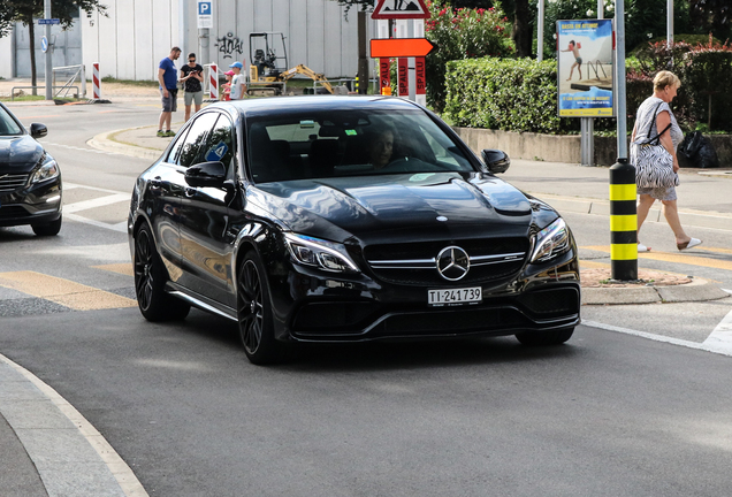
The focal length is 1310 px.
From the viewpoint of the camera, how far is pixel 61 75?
217 feet

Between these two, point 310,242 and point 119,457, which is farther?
point 310,242

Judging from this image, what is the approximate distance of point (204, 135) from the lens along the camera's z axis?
8.72 m

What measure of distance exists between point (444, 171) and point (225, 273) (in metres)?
1.46

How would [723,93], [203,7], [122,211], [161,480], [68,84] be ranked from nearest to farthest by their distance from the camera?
[161,480] → [122,211] → [723,93] → [203,7] → [68,84]

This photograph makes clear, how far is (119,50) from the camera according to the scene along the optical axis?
215ft

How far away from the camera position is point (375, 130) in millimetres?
8117

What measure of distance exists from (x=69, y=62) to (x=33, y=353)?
67018 mm

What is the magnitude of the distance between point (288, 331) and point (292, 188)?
0.95 metres

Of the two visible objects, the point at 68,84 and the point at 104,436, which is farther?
the point at 68,84

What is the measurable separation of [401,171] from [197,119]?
6.14ft

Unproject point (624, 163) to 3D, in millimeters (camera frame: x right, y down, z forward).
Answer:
(1915, -627, 9703)

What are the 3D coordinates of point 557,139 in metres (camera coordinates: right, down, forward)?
(3.46, -1.97, 23.66)

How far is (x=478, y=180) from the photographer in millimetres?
7797

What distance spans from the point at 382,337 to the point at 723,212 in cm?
973

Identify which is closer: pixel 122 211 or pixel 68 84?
pixel 122 211

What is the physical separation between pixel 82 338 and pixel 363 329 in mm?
2450

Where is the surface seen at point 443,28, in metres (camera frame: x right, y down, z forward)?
(1.83, -5.20, 30.91)

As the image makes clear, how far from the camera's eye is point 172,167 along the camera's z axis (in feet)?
29.8

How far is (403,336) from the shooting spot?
6.96 metres

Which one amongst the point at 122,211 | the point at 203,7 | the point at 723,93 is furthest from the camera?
the point at 203,7

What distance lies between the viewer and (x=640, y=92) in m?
23.2

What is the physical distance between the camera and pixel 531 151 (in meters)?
24.6
